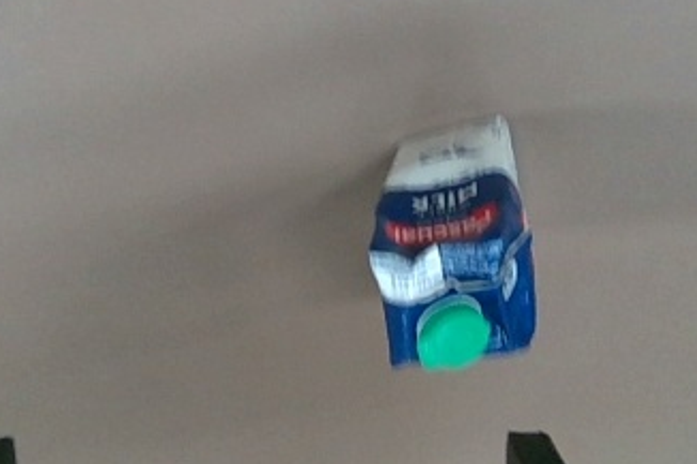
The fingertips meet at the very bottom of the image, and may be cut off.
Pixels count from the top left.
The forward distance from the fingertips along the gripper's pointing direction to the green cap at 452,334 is 210 millimetres.
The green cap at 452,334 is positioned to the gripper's right.
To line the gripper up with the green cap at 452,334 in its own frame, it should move 75 millimetres right and 51 millimetres down.
